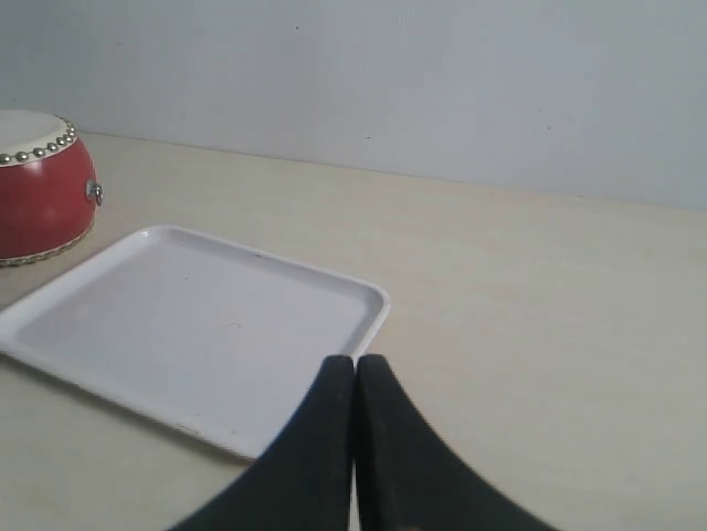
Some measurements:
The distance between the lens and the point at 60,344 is 39.4 centimetres.
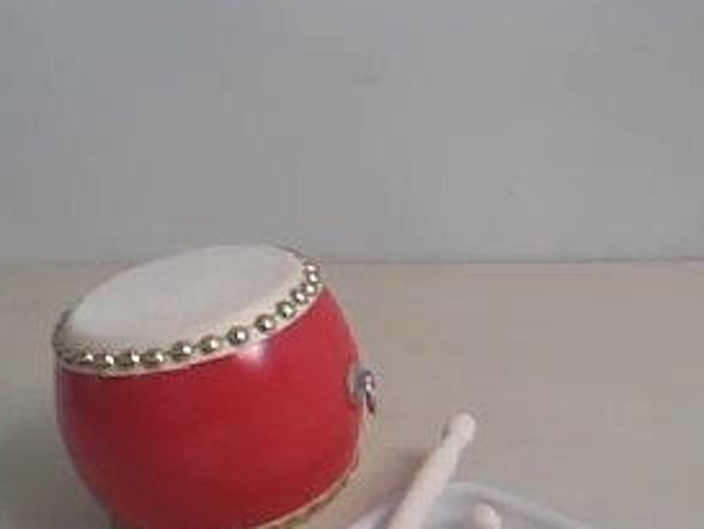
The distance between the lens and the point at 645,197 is 73.9 centimetres.
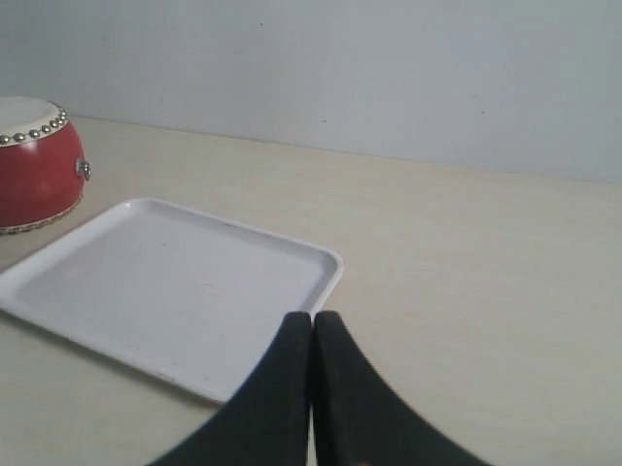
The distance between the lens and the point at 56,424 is 30.0 centimetres.
